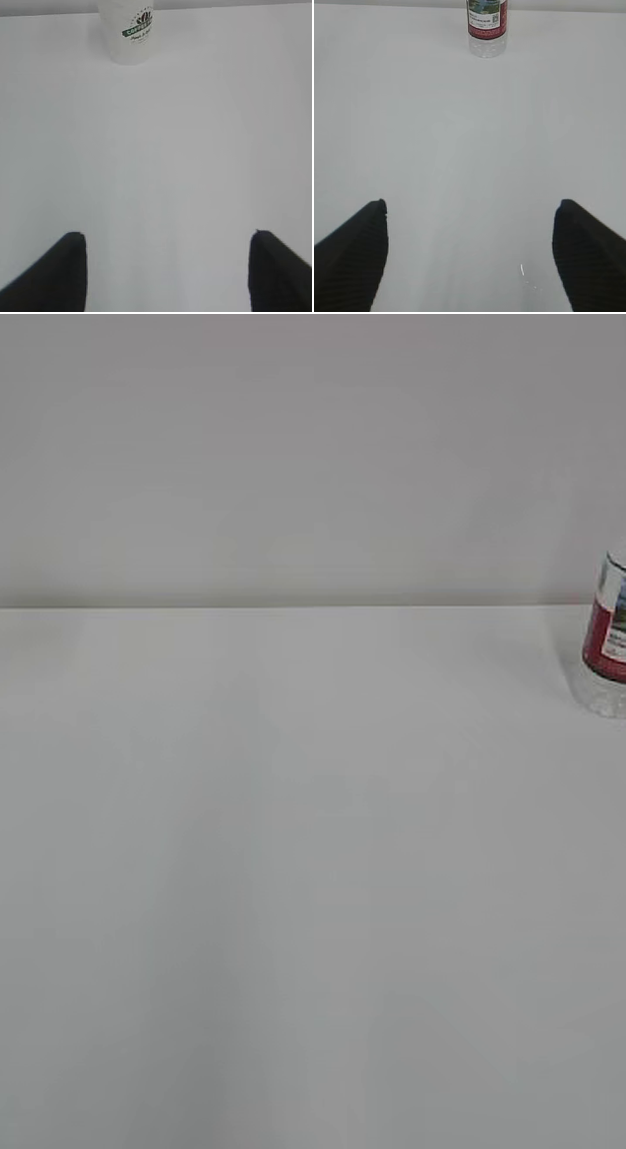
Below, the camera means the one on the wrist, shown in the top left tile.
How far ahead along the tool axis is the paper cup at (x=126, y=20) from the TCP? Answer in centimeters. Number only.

41.0

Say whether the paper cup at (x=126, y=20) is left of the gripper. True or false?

true

